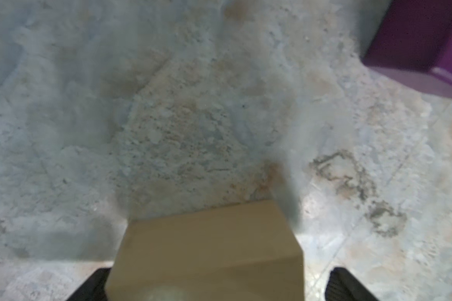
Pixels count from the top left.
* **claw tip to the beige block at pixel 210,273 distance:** 2.3 centimeters
